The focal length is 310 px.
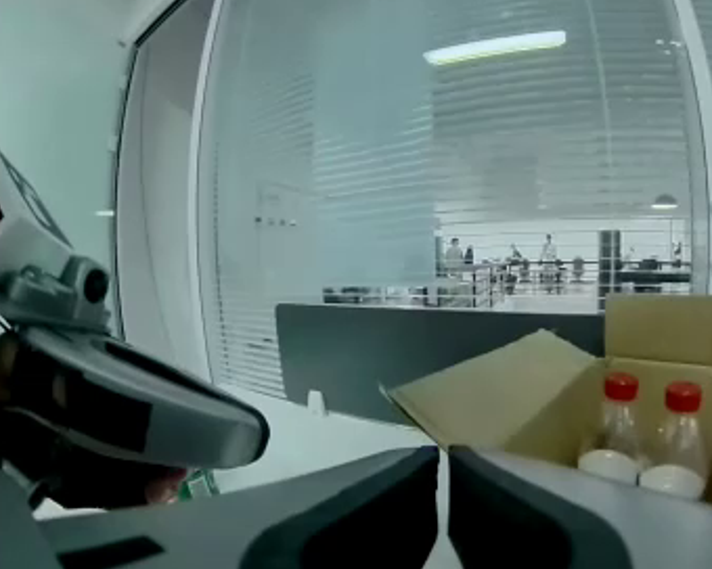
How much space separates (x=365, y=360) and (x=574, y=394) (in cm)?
42.0

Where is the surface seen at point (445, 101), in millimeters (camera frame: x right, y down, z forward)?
(161, -368, 560)

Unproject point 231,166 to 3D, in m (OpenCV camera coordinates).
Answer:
(-0.378, -0.345, 0.921)

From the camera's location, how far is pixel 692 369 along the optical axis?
0.228 m

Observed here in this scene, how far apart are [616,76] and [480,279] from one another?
1.499ft

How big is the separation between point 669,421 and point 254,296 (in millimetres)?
925

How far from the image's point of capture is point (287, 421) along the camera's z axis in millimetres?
687

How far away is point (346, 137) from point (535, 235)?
0.470m

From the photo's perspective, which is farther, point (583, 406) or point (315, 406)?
point (315, 406)

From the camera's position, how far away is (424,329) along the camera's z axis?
21.90 inches

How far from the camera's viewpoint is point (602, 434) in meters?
0.227

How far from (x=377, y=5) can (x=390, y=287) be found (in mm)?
674

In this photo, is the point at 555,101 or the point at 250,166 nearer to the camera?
the point at 555,101

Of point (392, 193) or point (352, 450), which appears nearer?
point (352, 450)

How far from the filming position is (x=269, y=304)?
883mm

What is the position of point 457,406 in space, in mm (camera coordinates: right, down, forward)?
(78, 99, 232)

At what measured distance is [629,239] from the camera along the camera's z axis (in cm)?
39.2

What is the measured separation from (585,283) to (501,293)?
0.155m

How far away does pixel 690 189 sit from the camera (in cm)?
31.9

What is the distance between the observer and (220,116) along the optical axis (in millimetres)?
940

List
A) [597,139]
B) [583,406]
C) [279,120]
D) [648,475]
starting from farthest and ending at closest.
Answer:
[279,120] → [597,139] → [583,406] → [648,475]

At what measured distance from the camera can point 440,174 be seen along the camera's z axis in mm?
584

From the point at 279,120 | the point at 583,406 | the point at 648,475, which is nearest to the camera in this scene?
the point at 648,475
